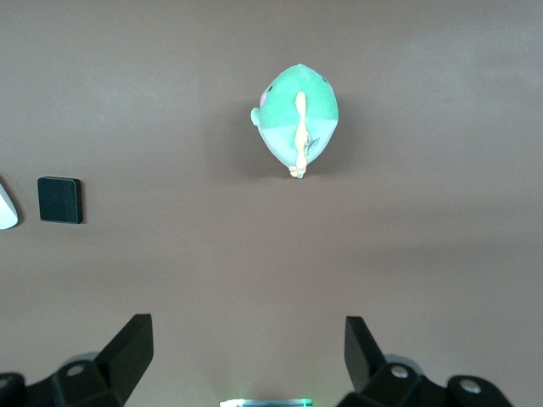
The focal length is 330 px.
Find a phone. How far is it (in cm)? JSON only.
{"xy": [59, 199], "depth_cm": 60.2}
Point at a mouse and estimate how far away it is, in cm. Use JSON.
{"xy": [4, 208], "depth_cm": 61.1}
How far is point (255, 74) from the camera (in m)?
0.558
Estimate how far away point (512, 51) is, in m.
0.535
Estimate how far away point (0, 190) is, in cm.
60.8
